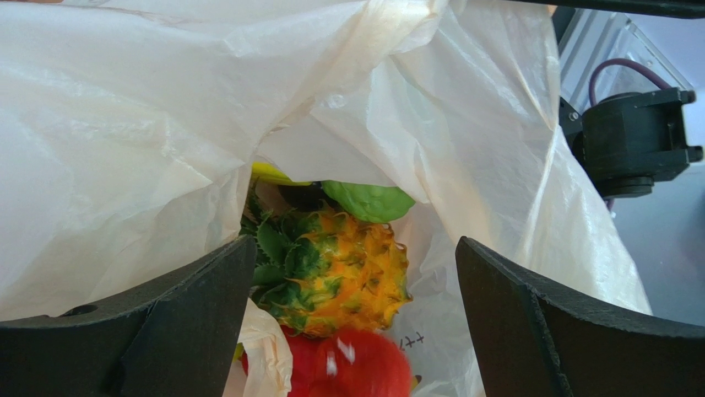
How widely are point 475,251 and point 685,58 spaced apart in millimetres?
645

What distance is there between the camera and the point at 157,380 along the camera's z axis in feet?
0.254

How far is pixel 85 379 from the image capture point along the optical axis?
5.8 cm

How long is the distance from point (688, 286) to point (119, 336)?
26.19 inches

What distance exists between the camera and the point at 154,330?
7.6 cm

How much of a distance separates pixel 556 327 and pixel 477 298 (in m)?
0.049

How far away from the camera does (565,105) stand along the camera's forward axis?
44.5 centimetres

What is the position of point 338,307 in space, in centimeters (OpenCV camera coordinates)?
(-1.2, 6.8, 23.0)

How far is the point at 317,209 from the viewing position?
0.251 metres

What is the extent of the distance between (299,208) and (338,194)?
0.142 ft

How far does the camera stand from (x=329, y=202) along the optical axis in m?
0.254

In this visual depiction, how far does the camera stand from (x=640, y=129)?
11.52 inches

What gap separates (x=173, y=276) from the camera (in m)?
0.098

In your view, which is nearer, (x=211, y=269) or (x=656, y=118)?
(x=211, y=269)

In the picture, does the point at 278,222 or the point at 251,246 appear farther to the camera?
the point at 278,222

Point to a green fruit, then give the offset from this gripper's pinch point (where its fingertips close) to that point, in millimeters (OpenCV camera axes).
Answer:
[368, 201], offset (7, -19, 74)

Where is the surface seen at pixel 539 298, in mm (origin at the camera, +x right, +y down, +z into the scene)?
(43, 23, 84)

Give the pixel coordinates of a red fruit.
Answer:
[356, 373]

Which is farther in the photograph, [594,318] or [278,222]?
[278,222]
